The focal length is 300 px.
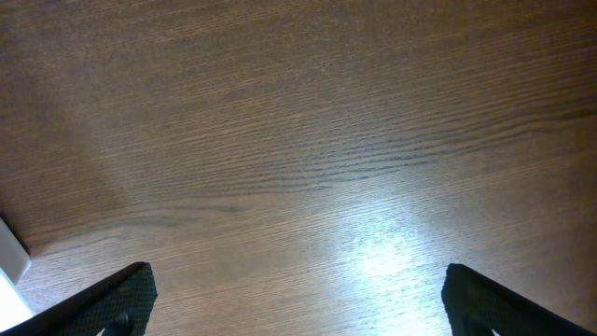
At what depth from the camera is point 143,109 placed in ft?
0.701

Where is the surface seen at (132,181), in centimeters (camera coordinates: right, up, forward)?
(-12.4, -1.1, 23.0)

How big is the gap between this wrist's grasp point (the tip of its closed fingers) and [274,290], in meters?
0.192

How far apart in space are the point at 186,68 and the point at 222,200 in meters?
0.101

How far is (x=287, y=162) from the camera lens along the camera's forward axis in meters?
0.234

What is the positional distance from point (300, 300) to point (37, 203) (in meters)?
0.228

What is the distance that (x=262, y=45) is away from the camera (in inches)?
8.13

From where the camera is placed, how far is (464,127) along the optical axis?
0.773 feet

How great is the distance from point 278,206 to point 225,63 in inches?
4.52

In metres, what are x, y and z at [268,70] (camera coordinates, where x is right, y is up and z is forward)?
(-0.019, 0.067, 0.212)

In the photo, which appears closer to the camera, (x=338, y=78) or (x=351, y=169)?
(x=338, y=78)

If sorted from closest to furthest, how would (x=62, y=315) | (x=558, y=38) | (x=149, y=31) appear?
(x=62, y=315)
(x=149, y=31)
(x=558, y=38)

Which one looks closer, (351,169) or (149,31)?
(149,31)

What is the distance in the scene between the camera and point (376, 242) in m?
0.262

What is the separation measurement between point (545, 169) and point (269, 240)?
0.787ft

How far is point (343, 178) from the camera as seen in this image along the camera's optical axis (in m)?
0.241

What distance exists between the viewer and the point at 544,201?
26.2 centimetres

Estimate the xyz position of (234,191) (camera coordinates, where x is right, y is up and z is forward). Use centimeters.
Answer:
(-4.8, -2.0, 23.8)

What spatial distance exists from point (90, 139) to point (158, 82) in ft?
0.219

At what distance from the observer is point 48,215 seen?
0.765ft

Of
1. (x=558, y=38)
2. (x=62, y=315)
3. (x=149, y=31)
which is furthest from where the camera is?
(x=558, y=38)

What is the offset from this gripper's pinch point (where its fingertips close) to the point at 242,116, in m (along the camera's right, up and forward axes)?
(-0.038, 0.072, 0.126)

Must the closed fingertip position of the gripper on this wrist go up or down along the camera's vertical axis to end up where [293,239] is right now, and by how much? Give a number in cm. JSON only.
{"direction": "down", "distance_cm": 2.6}

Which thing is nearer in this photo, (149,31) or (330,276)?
(149,31)

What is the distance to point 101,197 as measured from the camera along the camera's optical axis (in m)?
0.232

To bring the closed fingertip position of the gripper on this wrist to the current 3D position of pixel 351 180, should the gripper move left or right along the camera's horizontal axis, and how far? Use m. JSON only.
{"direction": "right", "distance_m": 0.044}

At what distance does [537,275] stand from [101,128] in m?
0.401
